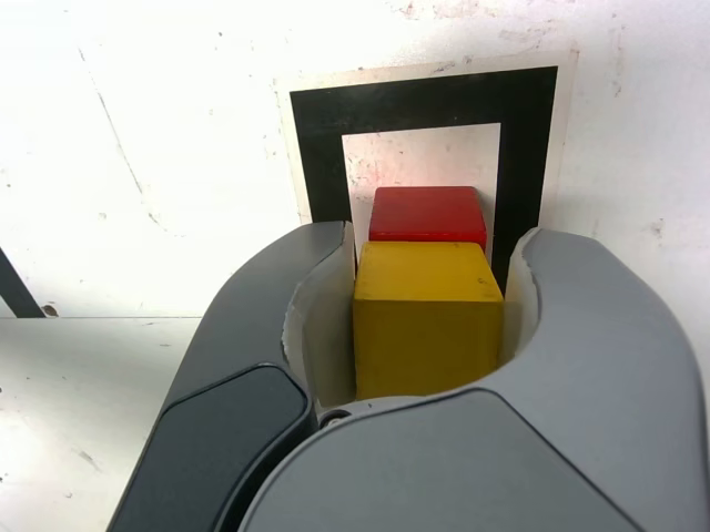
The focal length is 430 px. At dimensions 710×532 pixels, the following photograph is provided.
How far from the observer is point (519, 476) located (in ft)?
0.17

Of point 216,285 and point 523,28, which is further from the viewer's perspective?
point 216,285

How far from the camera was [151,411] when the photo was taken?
28.9cm

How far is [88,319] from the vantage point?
248 millimetres

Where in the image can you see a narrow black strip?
(13,292)

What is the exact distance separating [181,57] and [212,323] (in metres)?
0.13

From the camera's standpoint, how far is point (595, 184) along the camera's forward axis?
0.565ft

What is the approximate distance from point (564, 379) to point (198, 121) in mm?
166

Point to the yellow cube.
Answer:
(424, 317)

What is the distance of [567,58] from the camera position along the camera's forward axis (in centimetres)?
14.9

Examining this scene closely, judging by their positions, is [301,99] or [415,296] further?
[301,99]

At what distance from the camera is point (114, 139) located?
0.607 feet

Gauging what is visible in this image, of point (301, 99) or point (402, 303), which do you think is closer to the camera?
point (402, 303)

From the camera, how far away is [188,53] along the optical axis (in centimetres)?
16.3

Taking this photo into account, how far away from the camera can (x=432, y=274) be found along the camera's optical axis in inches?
4.95

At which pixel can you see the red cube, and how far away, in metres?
(426, 212), 0.160 metres

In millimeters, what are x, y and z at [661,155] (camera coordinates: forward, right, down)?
(163, 118, -42)

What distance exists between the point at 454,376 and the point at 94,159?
178mm

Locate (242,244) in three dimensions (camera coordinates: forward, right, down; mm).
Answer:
(207, -52, -11)

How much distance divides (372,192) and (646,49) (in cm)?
10.8
